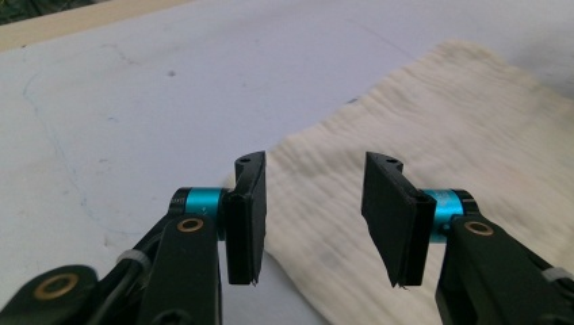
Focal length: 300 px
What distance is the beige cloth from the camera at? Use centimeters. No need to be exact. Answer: ~24 centimetres
